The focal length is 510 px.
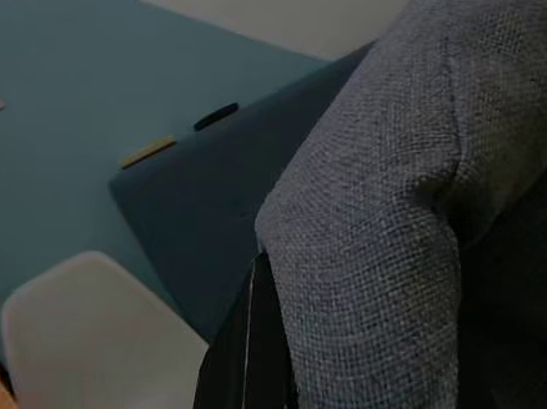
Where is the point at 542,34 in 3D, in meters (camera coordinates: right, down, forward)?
(0.045, -0.028, 0.082)

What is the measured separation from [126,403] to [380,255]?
913 mm

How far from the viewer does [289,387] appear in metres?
0.07

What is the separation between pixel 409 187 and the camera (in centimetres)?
6.7

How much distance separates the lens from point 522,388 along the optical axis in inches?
3.54

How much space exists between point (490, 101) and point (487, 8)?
0.02 m

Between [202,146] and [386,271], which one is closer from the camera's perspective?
[386,271]

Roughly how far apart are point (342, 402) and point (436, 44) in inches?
2.19

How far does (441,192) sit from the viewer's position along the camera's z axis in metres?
0.07

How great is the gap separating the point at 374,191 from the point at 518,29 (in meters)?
0.04

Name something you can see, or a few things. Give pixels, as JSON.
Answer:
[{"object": "grey woven fabric pillow", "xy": [506, 205]}]

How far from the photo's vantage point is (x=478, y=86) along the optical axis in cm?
7.4

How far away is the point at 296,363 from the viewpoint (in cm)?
6.7

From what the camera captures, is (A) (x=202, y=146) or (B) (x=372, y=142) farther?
(A) (x=202, y=146)

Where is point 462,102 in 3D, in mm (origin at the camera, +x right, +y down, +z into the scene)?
(27, -15, 72)

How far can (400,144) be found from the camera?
0.07 metres

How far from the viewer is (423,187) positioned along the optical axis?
6.8 centimetres
